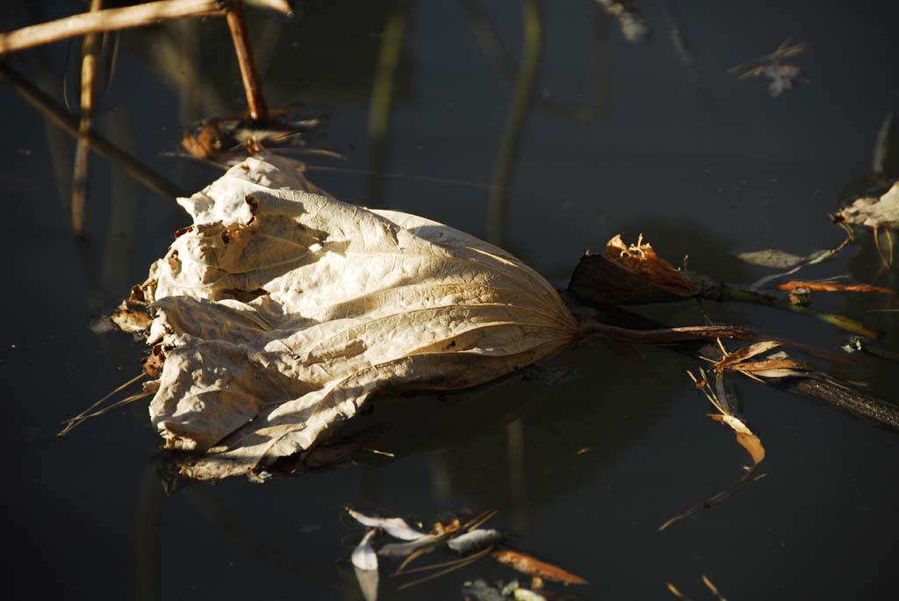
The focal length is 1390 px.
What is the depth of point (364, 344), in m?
0.814
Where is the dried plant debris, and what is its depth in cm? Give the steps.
Position in the image: (324, 315)
Endpoints: (147, 340), (554, 290)
Size in the image = √((554 − 147)² + (340 − 290)²) = 410 px
True size ≈ 24.4 cm
Depth = focal length × true size ÷ size in the image = 1390 × 24.4 ÷ 410 = 82.7 cm
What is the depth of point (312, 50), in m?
1.172
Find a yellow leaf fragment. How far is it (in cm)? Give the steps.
Position in the image: (535, 567)
Endpoints: (491, 552), (588, 583)
Size in the image = √((588 − 491)² + (583 − 552)²) = 102 px
True size ≈ 5.5 cm
Depth = focal length × true size ÷ size in the image = 1390 × 5.5 ÷ 102 = 75.0 cm
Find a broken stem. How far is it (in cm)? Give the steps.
Position in the image: (787, 305)
Endpoints: (720, 289), (878, 332)
Size in the image = √((878 − 720)² + (332 − 289)²) = 164 px
True size ≈ 10.7 cm
Depth = focal length × true size ÷ size in the image = 1390 × 10.7 ÷ 164 = 90.7 cm
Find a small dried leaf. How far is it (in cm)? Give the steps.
Position in the image: (633, 275)
Endpoints: (575, 272), (715, 285)
Size in the image = √((715 − 575)² + (285 − 272)²) = 141 px
True size ≈ 9.1 cm
Depth = focal length × true size ÷ size in the image = 1390 × 9.1 ÷ 141 = 89.7 cm
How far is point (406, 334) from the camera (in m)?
0.816
